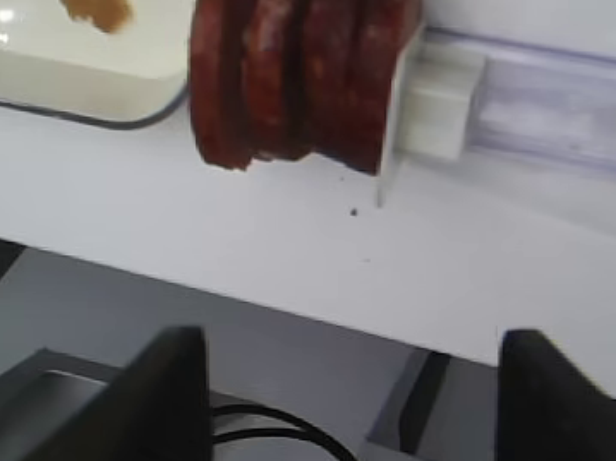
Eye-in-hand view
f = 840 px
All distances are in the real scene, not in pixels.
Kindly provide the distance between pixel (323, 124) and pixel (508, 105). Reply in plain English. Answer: It comes to 6.5 cm.
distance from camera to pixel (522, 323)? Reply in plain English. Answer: That's 26.2 cm.
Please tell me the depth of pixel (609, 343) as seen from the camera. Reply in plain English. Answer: I'd estimate 25.6 cm.
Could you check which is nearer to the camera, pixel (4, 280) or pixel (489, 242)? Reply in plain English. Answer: Pretty sure it's pixel (489, 242).
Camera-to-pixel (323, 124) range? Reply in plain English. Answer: Estimated at 20.2 cm.
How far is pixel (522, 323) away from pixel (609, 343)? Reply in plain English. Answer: Somewhere around 2.7 cm.
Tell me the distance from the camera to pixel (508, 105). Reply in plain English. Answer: Somewhere near 23.7 cm.
